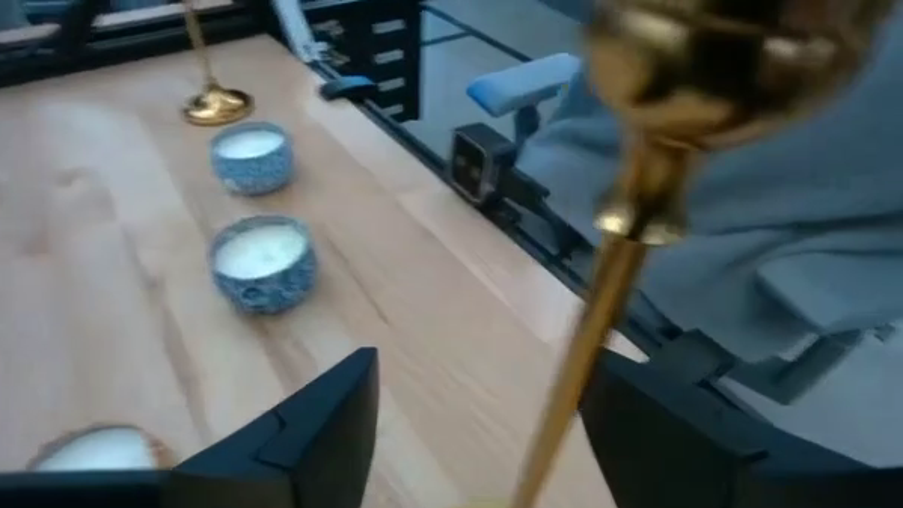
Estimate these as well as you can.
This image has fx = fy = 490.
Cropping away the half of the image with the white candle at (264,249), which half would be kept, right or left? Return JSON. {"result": "right"}
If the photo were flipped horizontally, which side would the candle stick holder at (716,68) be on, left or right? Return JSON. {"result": "left"}
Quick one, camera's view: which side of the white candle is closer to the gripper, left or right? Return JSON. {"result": "right"}
